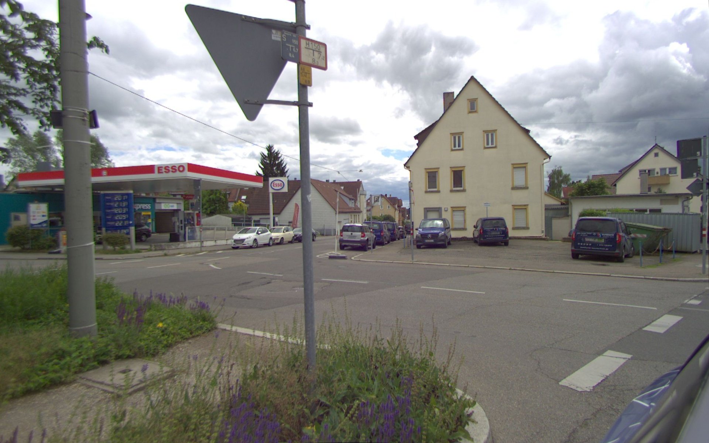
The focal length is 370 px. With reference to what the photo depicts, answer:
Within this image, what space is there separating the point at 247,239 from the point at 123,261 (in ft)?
32.9

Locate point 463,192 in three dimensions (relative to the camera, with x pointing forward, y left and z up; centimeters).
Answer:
(2909, -902, 190)

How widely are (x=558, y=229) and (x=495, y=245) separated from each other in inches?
738

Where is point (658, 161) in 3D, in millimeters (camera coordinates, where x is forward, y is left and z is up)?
(55724, -46877, 8122)

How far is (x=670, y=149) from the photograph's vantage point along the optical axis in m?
54.8

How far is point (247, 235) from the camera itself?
24.9 metres

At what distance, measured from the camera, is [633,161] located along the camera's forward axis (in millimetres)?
59968

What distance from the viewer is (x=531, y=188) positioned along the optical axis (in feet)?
91.4

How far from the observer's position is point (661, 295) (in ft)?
25.1

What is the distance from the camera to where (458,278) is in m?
10.1

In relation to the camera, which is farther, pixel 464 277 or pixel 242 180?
pixel 242 180

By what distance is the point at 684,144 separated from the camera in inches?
468

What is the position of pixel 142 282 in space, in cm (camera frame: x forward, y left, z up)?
(947, 536, -164)

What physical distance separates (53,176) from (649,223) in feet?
126

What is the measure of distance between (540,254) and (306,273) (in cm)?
1067

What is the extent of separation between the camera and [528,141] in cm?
2780

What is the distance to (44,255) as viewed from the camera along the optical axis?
17739 millimetres

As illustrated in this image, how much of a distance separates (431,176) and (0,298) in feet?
104

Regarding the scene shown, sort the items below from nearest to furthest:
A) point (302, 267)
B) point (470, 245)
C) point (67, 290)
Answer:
point (67, 290)
point (302, 267)
point (470, 245)

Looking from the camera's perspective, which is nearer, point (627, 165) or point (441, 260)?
point (441, 260)

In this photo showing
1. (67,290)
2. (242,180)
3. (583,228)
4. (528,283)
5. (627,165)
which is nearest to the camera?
(67,290)

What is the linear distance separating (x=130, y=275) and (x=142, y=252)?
9512 millimetres

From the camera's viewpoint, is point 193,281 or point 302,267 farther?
point 302,267
